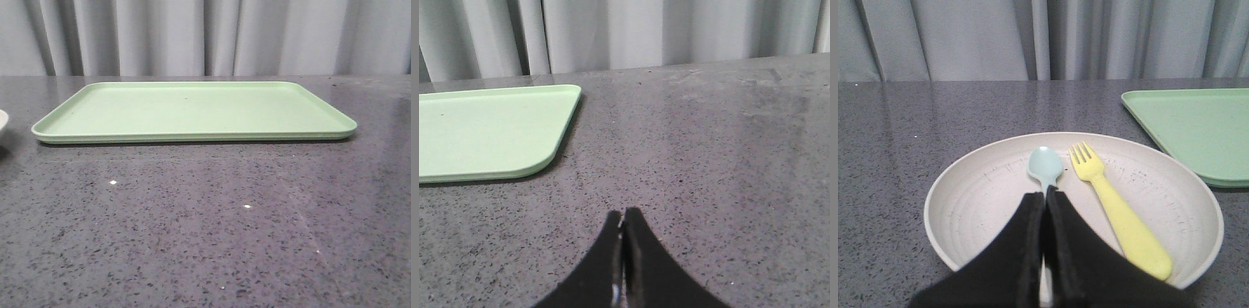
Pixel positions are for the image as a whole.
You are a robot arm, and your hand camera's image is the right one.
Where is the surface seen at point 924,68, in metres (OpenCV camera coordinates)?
(-0.234, -0.140, 0.619)

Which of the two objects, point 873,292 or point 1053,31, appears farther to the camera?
point 1053,31

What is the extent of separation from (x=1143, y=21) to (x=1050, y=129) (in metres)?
0.359

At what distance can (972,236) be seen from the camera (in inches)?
8.60

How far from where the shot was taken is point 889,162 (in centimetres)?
32.2

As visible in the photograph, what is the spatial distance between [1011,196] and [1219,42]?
1.885ft

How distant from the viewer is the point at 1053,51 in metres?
0.630

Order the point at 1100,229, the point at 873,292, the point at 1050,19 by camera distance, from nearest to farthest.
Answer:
the point at 873,292
the point at 1100,229
the point at 1050,19

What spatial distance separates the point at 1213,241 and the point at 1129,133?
217 millimetres

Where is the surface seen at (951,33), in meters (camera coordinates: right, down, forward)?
(-0.172, -0.199, 0.594)

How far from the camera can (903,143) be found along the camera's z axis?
364 mm

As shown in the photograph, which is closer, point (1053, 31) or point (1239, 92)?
point (1239, 92)

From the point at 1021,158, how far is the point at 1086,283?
245mm

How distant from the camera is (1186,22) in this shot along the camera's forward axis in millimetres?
601

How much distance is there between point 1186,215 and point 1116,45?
460mm

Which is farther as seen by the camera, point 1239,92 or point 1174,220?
point 1239,92

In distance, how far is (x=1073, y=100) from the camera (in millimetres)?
507

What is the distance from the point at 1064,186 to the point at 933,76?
45.8 cm

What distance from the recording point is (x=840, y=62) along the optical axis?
60.6cm

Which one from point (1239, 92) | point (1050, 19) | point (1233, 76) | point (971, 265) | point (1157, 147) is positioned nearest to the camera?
point (971, 265)

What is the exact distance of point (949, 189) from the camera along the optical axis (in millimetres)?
243

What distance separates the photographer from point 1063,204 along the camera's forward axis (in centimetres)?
10.9

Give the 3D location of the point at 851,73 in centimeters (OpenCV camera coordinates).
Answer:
(-37.5, -12.9, 61.7)
